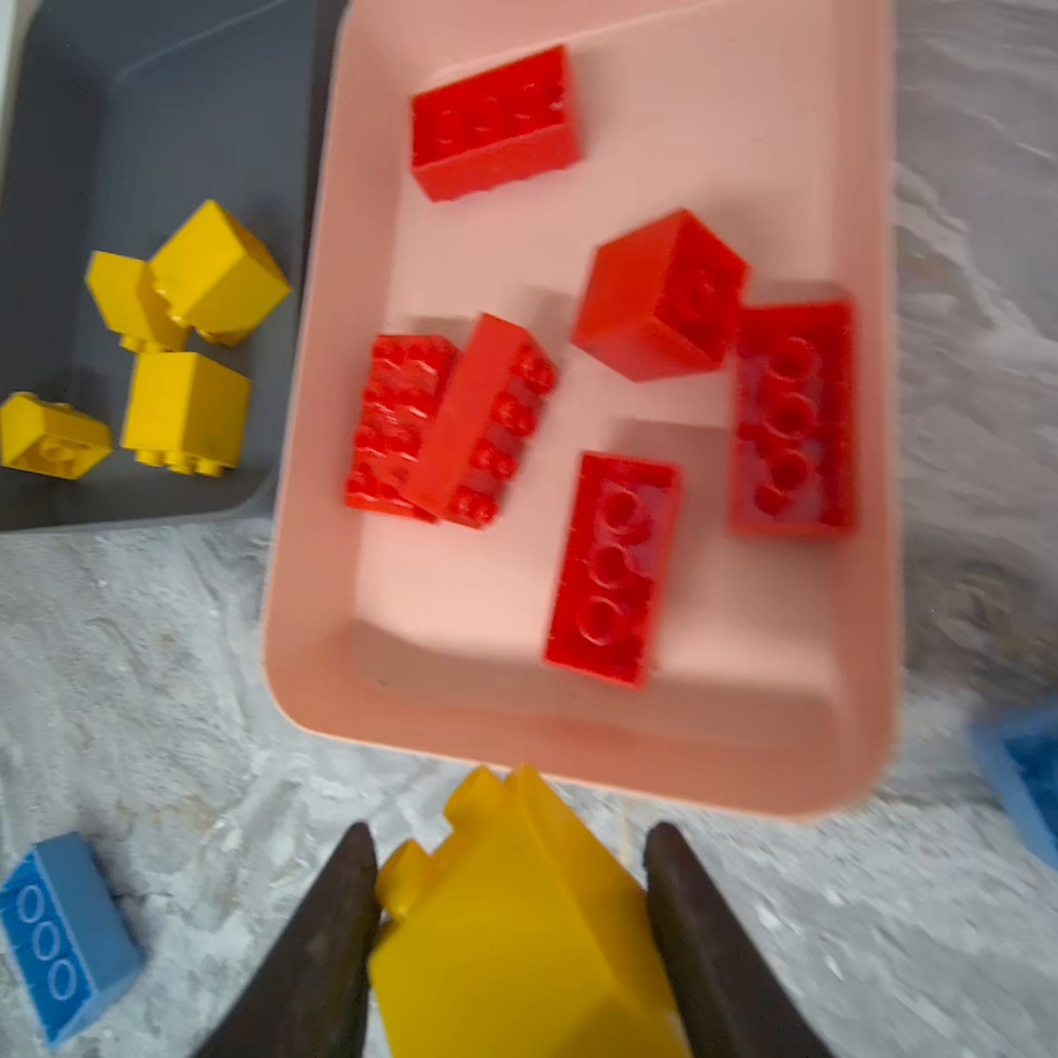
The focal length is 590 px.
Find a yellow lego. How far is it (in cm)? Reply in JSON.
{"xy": [513, 964], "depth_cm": 7.1}
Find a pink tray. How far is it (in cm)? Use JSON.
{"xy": [731, 97], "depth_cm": 21.4}
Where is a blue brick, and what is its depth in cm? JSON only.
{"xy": [72, 949], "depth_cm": 23.7}
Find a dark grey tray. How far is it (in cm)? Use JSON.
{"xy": [173, 97], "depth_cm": 32.1}
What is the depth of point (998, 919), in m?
0.158
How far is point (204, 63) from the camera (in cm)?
31.6
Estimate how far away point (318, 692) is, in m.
0.206
